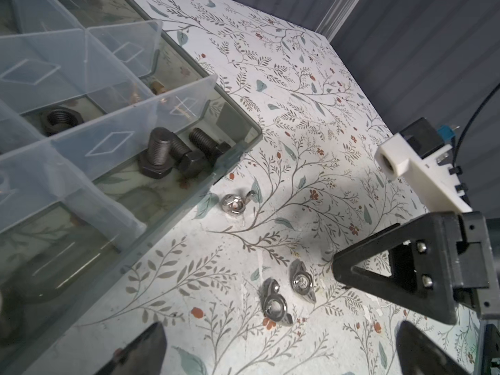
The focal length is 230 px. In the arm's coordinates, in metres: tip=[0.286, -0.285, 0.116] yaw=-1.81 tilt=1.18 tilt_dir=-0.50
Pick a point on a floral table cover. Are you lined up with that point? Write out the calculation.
Floral table cover: at (237, 361)
Spot straight below the gripper: (205, 356)
Gap right in the image ≈ 0.025 m
Gap up in the image ≈ -0.002 m
Image right, in the arm's axes = (cos(yaw), sin(yaw)) = (cos(-1.81), sin(-1.81)) = (-0.237, -0.972)
Image up, in the arm's axes = (-sin(yaw), cos(yaw)) = (0.972, -0.237)
Move = gap right × image right + gap up × image up = 0.025 × (-0.237, -0.972) + (-0.002) × (0.972, -0.237) = (-0.008, -0.024) m
New position = tip + move = (0.286, -0.285) + (-0.008, -0.024) = (0.278, -0.309) m
Length of the move = √((-0.008)² + (-0.024)²) = 0.025 m
Lined up (within 0.02 m)? 0.025 ≥ 0.02, so no
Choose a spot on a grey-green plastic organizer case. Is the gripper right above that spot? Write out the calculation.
Grey-green plastic organizer case: at (58, 214)
Spot straight below the gripper: (205, 356)
Gap right in the image ≈ -0.113 m
Gap up in the image ≈ 0.069 m
Image right, in the arm's axes = (cos(yaw), sin(yaw)) = (cos(-1.81), sin(-1.81)) = (-0.237, -0.972)
Image up, in the arm's axes = (-sin(yaw), cos(yaw)) = (0.972, -0.237)
Move = gap right × image right + gap up × image up = -0.113 × (-0.237, -0.972) + 0.069 × (0.972, -0.237) = (0.094, 0.093) m
New position = tip + move = (0.286, -0.285) + (0.094, 0.093) = (0.380, -0.192) m
Length of the move = √(0.094² + 0.093²) = 0.132 m
Lined up (within 0.02 m)? 0.132 ≥ 0.02, so no
